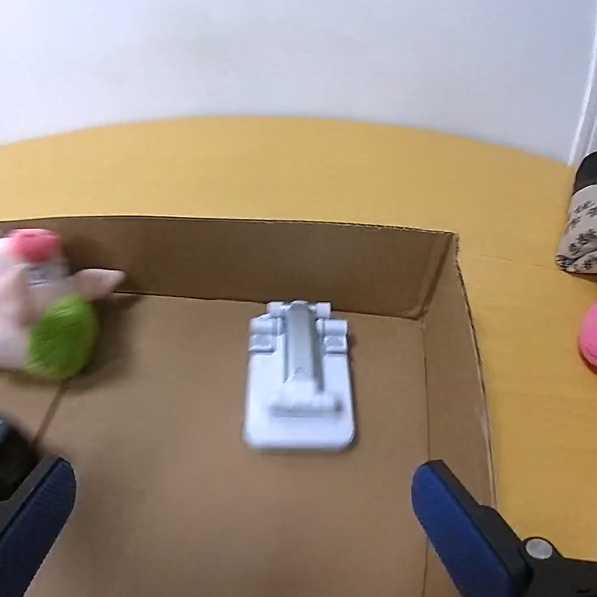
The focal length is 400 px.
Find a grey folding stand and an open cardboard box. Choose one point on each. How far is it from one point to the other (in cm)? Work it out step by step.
Grey folding stand: at (298, 384), depth ~ 24.1 cm
Open cardboard box: at (443, 279), depth ~ 25.1 cm
Offset in the image plane ~ 12.5 cm
Depth offset = 25.1 - 24.1 = 1.0 cm
Straight-line distance = sqrt(offset in the image plane**2 + depth offset**2) = sqrt(12.5**2 + 1.0**2) = 12.5 cm
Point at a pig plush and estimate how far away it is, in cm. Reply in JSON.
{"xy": [2, 306], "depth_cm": 22.2}
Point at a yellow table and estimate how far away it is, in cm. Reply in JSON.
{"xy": [239, 162], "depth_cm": 51.8}
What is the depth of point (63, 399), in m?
0.273
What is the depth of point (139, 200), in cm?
46.6
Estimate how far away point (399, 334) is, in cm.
29.3
